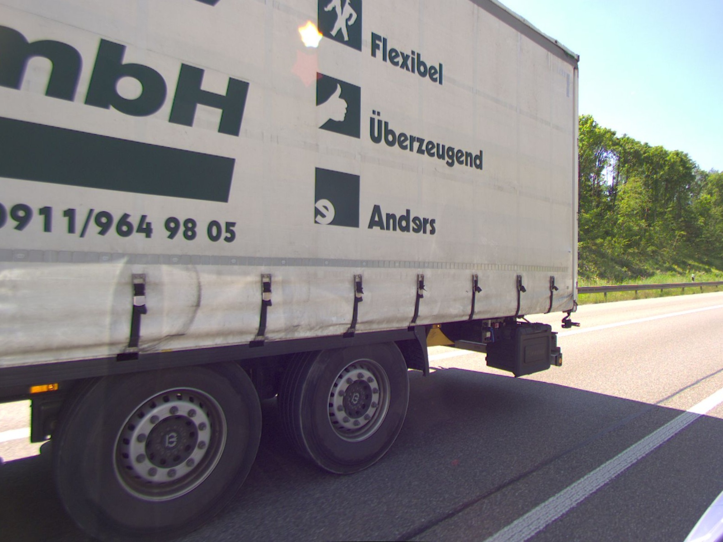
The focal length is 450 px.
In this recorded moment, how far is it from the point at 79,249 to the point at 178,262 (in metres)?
0.48

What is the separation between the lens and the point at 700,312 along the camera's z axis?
14.9 m

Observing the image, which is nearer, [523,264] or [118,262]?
[118,262]

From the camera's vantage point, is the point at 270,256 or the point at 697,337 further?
the point at 697,337

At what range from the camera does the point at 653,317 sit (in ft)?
44.3

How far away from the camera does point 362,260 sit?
310 cm

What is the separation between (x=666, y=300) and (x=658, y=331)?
1257cm

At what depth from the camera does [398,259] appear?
129 inches

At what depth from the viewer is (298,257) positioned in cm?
281

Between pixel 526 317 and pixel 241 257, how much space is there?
155 inches

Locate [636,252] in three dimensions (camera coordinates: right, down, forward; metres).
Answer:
(47.49, -3.16, 75.33)

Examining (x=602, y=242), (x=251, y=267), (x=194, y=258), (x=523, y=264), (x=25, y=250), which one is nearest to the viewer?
(x=25, y=250)

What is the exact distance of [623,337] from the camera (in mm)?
9688

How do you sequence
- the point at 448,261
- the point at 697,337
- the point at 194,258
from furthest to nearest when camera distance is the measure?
the point at 697,337
the point at 448,261
the point at 194,258

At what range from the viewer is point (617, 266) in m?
60.3

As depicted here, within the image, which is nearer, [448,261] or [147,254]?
[147,254]

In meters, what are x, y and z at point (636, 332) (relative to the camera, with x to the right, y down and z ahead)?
(6.54, 1.40, 10.41)

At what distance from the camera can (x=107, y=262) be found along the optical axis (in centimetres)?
228

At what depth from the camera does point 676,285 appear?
1089 inches

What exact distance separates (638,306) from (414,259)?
17.8 metres

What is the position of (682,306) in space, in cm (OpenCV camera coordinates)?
(1266, 136, 1720)

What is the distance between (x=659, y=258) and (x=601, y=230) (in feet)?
32.1

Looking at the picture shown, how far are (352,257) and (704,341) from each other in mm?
9395
